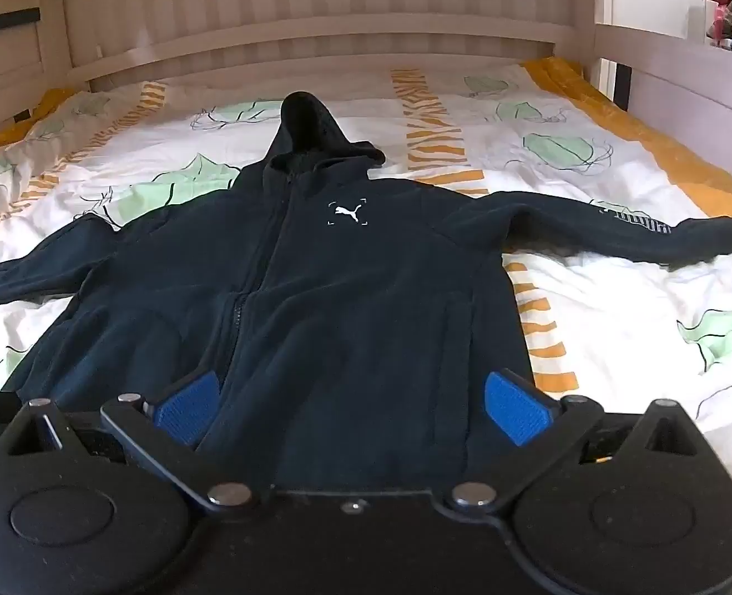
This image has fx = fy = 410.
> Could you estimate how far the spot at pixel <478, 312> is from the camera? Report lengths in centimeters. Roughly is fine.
Approx. 30 centimeters.
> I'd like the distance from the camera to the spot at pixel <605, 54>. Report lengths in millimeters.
Approx. 884 millimeters.
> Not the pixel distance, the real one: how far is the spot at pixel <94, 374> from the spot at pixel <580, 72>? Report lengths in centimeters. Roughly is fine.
Approx. 133 centimeters.
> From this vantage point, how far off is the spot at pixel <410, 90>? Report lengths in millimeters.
Approx. 967 millimeters.
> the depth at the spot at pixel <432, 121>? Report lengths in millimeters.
Approx. 755 millimeters.
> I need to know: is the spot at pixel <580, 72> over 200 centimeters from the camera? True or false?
False.
